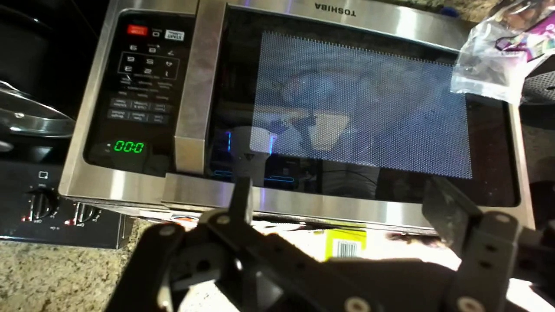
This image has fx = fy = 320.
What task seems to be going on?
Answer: The gripper seems to be approaching the microwave, perhaps to open or close it, though the exact task isn't clear.
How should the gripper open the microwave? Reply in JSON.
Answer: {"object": "microwave door", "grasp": "the long metal handle beside the control panel", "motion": "pull steadily outward, following the door's swing", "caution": "avoid hitting the glass or the buttons"}
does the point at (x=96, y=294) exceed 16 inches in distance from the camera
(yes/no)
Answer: Yes.
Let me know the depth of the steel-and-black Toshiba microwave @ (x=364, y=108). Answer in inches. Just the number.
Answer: 13.9
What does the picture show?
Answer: A steel-and-black Toshiba microwave appears upside down on a speckled counter, with a stove at the left, a clear plastic bag at the right and dark gripper parts in front.
